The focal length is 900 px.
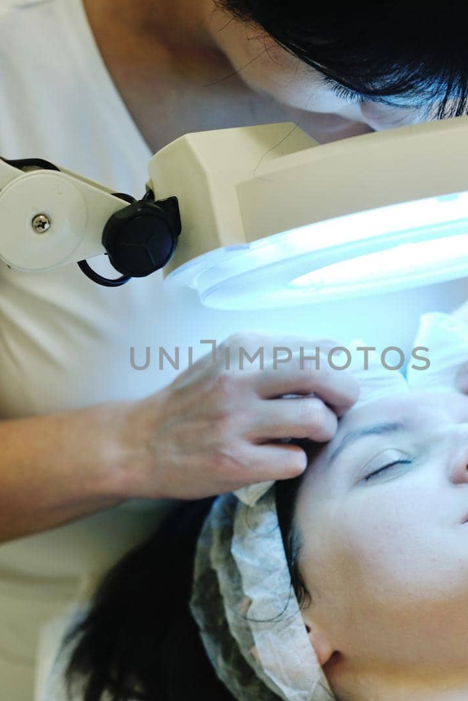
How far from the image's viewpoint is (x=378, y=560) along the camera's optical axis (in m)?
0.97

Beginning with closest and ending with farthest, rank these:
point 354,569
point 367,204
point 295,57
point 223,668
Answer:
1. point 367,204
2. point 295,57
3. point 354,569
4. point 223,668

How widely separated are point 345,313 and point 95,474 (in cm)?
45

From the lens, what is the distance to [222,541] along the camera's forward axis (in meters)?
1.17

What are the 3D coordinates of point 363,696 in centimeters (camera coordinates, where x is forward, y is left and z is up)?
(102, -15, -39)

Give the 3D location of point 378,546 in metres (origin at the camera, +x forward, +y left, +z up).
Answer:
(0.97, -0.16, -0.21)

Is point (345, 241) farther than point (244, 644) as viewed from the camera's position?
No

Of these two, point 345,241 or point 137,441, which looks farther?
point 137,441

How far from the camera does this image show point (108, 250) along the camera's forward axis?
2.04 feet

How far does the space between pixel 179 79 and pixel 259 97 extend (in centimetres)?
10

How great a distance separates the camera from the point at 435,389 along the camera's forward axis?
3.69 ft

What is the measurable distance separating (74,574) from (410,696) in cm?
61

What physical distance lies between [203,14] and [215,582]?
70 centimetres

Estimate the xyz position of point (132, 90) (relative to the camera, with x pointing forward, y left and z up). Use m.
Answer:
(1.04, 0.12, 0.30)

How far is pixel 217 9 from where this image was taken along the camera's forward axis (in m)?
0.80

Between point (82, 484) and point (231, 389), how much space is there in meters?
0.22

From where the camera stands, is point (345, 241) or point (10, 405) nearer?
point (345, 241)

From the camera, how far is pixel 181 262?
627 mm

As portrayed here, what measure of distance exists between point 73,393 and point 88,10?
46 cm

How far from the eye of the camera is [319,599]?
1.03 metres

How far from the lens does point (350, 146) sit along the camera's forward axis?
53 centimetres

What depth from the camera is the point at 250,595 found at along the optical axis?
41.9 inches

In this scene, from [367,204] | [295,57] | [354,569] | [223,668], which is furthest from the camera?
[223,668]
